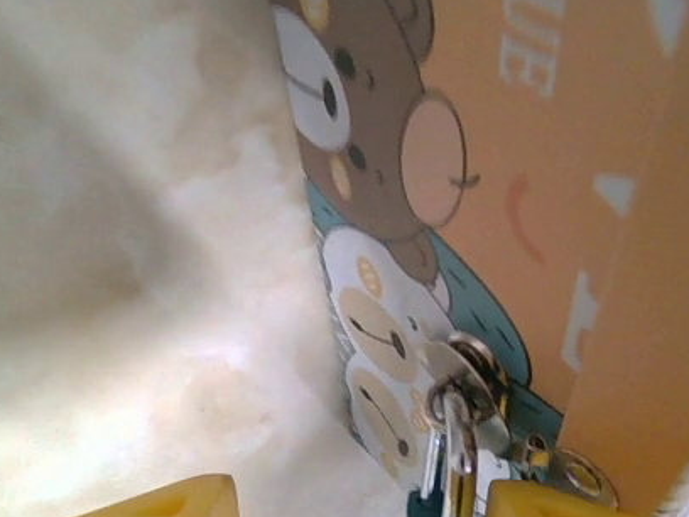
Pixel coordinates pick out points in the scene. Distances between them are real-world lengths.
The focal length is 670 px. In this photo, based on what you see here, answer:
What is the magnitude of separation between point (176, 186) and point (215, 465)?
0.238 feet

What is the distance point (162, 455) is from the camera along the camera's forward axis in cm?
13.1

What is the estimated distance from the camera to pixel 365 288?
114 mm

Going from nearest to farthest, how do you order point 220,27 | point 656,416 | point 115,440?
point 656,416
point 220,27
point 115,440

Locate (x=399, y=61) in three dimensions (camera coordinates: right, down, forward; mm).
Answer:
(6, -21, 73)

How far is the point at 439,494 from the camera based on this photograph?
9.7 cm

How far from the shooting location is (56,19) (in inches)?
2.97

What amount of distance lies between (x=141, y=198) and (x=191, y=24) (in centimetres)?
2.5

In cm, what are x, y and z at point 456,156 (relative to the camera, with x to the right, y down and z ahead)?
(1.2, -1.1, 7.3)

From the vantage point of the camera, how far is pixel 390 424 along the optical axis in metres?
0.141

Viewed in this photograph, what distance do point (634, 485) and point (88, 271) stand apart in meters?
0.078

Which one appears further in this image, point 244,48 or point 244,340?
point 244,340

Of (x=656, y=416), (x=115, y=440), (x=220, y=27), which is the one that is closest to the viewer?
(x=656, y=416)

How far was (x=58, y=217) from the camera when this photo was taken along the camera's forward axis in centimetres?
8.9

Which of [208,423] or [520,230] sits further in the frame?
[208,423]

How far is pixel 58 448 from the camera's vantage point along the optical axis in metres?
0.112

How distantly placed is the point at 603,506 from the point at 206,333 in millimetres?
71

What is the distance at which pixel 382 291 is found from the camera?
108 millimetres

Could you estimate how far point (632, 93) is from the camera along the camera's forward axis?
0.167ft

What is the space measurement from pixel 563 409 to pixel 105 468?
0.280 ft

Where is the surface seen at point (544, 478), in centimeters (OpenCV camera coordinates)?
(2.8, 3.0, 9.0)

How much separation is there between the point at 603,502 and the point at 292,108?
7.1 cm
